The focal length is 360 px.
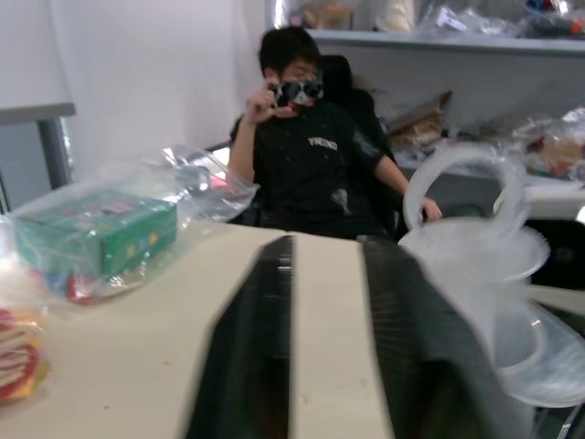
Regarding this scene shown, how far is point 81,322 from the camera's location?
393 millimetres

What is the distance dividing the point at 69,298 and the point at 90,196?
0.541 feet

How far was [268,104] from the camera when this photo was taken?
1025 mm

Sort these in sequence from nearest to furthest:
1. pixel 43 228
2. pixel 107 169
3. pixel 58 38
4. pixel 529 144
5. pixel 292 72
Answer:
pixel 43 228
pixel 107 169
pixel 58 38
pixel 292 72
pixel 529 144

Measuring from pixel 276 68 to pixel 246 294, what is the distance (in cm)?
106.2

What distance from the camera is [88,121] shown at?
0.839m

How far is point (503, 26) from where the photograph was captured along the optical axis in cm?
119.1

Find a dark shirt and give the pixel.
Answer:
(315, 156)

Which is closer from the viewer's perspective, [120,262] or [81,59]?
[120,262]

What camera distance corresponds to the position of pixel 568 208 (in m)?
0.143

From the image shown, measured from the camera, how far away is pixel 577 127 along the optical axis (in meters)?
1.281

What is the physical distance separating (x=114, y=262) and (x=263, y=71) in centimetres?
81.5

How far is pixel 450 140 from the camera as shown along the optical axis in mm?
1456

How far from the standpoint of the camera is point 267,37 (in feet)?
3.338

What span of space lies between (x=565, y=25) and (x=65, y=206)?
58.61 inches

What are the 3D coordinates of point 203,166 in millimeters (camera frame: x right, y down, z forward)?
(-153, -97, 624)

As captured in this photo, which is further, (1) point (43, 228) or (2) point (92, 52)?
(2) point (92, 52)

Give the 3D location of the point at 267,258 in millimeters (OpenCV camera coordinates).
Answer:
(-6, 8, 83)
